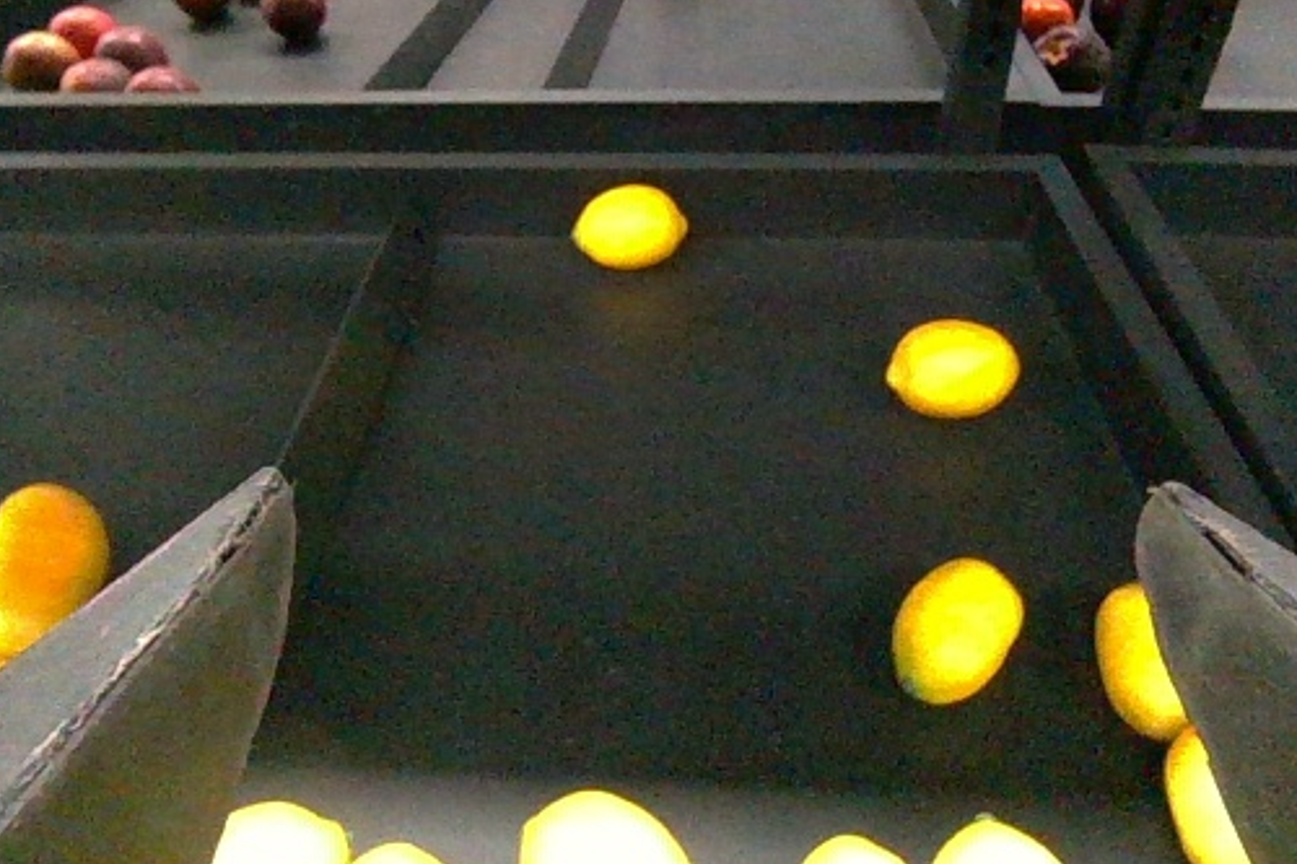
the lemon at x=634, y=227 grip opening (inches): 3.7
